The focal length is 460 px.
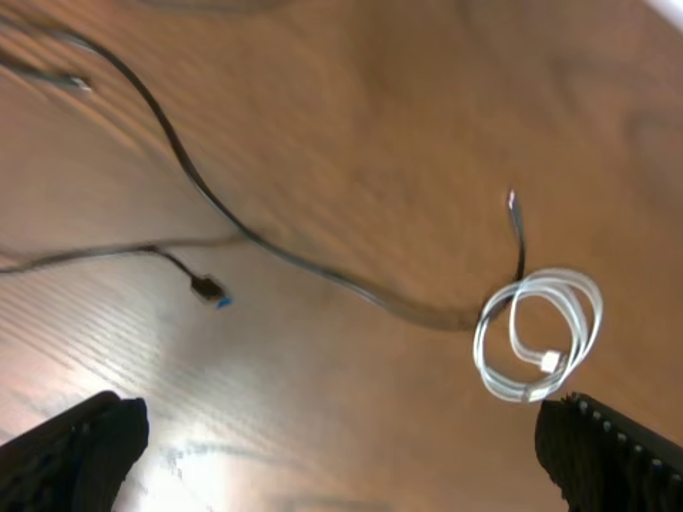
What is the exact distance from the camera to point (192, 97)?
365mm

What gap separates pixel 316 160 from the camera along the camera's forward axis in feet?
1.267

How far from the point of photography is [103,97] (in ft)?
1.162

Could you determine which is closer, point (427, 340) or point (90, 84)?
point (90, 84)

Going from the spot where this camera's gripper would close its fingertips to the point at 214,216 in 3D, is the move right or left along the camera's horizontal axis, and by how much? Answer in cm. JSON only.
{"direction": "left", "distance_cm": 10.3}

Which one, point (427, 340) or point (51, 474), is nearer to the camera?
point (51, 474)

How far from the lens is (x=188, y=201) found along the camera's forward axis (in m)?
0.373

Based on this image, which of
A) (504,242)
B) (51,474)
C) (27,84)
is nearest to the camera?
(51,474)

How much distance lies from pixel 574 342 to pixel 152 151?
16.47 inches

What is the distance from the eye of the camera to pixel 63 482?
7.9 centimetres

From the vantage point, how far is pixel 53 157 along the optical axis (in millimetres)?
353

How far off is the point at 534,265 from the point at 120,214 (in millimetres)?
363

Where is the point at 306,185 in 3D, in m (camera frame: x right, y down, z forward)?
(-0.029, -0.059, 0.387)

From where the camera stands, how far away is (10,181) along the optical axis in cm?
35.0

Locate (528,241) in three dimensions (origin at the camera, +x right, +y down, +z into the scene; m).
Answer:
(0.173, -0.014, 0.426)

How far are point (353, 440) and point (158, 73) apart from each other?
1.152 ft

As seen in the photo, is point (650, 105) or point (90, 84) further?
point (650, 105)

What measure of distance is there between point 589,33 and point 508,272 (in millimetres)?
227

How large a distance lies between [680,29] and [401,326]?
381mm

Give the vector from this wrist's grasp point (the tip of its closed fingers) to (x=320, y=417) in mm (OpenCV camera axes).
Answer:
(-18, 110, 317)

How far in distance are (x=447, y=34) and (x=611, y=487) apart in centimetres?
38.8

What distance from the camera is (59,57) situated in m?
0.346

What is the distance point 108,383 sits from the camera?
379mm

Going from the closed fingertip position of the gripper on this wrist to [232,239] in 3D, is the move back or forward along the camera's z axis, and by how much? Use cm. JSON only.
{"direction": "forward", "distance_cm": 28.7}

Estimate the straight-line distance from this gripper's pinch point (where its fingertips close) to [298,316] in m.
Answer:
0.306

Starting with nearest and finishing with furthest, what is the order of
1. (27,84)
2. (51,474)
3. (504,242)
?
(51,474) < (27,84) < (504,242)

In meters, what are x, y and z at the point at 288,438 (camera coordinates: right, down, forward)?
(-0.047, 0.162, 0.409)
